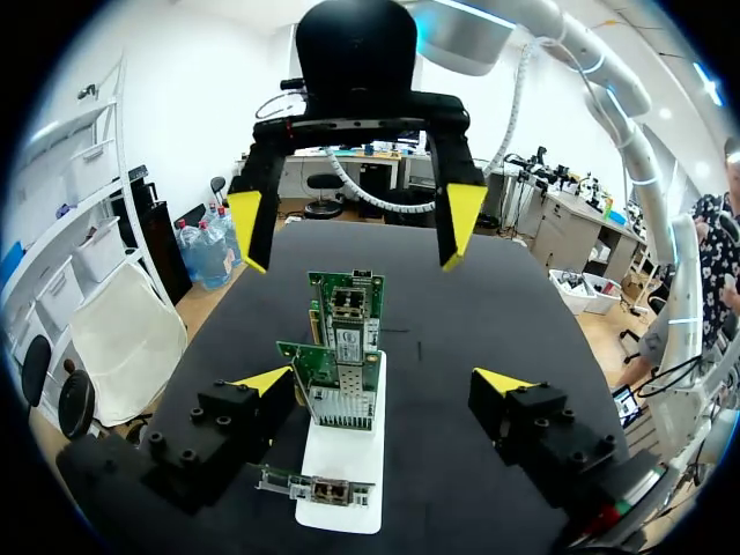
How far is the cards @ (347, 324) away from the spot at (510, 224) in cm? 282.9 centimetres
The spot at (322, 364) is it farther from camera than the cards @ (347, 324)? (Y/N) Y
please estimate depth for the spot at (235, 110)
Answer in cm. 178.5 centimetres
The spot at (367, 267) is it farther from camera than the spot at (311, 390)? (Y/N) Y
The spot at (340, 259) and the spot at (510, 224): how much farther off is the second one in cm? 193.7 centimetres
